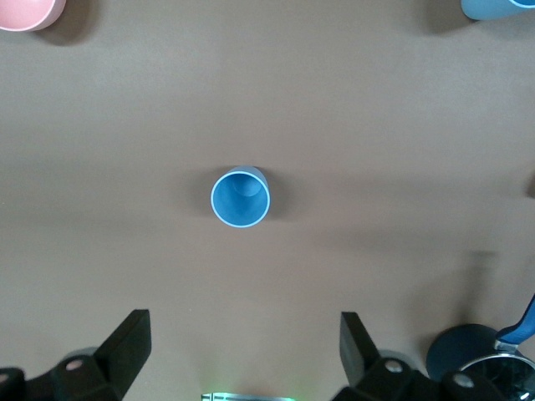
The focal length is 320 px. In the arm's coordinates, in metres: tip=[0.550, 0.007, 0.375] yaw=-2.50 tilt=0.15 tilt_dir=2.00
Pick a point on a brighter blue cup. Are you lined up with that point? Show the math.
Brighter blue cup: at (242, 196)
Spot straight below the gripper: (266, 188)
Gap right in the picture ≈ -0.043 m
Gap up in the picture ≈ -0.029 m
Picture right, in the arm's axes = (cos(yaw), sin(yaw)) = (cos(-2.50), sin(-2.50)) = (-0.801, -0.598)
Picture up, in the arm's axes = (-sin(yaw), cos(yaw)) = (0.598, -0.801)
Move = gap right × picture right + gap up × picture up = -0.043 × (-0.801, -0.598) + (-0.029) × (0.598, -0.801) = (0.017, 0.049) m
New position = tip + move = (0.550, 0.007) + (0.017, 0.049) = (0.567, 0.056) m
Distance to move = √(0.017² + 0.049²) = 0.052 m
Lined up (within 0.02 m)? 0.052 ≥ 0.02, so no
